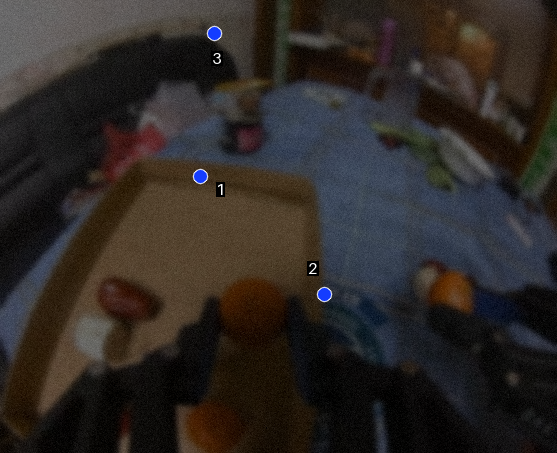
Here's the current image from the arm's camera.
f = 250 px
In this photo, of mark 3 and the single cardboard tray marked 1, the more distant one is mark 3.
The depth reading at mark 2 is 21.1 cm.
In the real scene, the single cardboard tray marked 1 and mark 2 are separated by 17.7 cm, point to point.
